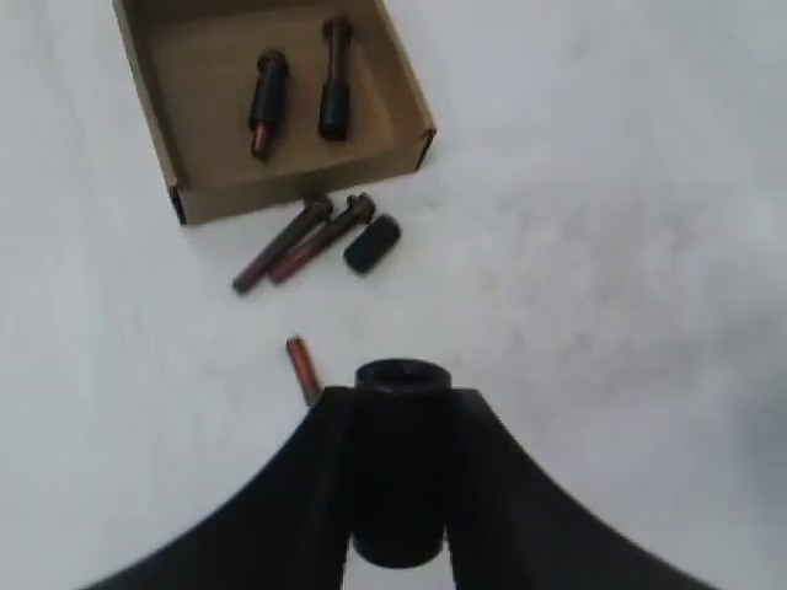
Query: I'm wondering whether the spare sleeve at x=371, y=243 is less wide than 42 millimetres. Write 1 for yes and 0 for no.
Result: 1
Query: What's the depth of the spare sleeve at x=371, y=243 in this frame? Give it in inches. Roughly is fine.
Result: 14
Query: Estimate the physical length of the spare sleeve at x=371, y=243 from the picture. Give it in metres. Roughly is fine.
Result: 0.04
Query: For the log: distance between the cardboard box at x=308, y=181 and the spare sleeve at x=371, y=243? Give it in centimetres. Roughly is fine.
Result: 5
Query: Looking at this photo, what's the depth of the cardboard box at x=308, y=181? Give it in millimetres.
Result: 350
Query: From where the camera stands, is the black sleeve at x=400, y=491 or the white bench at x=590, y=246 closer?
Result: black sleeve
